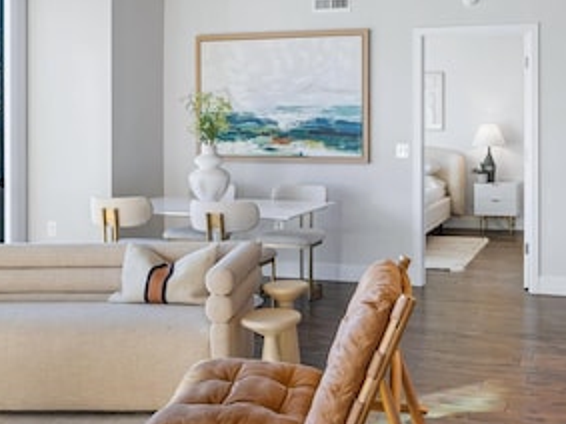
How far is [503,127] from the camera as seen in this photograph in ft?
27.4

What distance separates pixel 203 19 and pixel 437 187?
132 inches

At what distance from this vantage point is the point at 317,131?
570 cm

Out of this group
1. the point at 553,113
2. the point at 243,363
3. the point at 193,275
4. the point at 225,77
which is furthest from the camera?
the point at 225,77

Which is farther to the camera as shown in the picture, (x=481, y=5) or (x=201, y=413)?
(x=481, y=5)

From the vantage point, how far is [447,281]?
5.61 metres

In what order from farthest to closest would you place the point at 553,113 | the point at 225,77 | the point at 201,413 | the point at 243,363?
1. the point at 225,77
2. the point at 553,113
3. the point at 243,363
4. the point at 201,413

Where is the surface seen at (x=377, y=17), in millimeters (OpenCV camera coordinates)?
(792, -1650, 5365)

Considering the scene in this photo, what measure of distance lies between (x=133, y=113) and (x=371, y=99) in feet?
6.73

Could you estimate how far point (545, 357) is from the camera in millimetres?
3660

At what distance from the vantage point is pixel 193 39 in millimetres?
6066

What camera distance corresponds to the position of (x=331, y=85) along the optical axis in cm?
559

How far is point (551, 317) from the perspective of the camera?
4.41 metres

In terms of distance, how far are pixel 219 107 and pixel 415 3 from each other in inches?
72.6

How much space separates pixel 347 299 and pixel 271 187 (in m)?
1.40

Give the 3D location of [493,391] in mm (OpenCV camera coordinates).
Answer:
(1038, 877, 3224)

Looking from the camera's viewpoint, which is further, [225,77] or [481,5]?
[225,77]

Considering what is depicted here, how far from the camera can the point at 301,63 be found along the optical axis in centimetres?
567

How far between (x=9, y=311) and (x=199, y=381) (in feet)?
4.81

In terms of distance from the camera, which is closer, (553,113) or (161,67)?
(553,113)

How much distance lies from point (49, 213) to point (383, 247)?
2.87 m

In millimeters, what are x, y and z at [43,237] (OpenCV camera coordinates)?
(-2008, 181, 6111)

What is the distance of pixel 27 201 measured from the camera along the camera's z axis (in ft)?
20.0
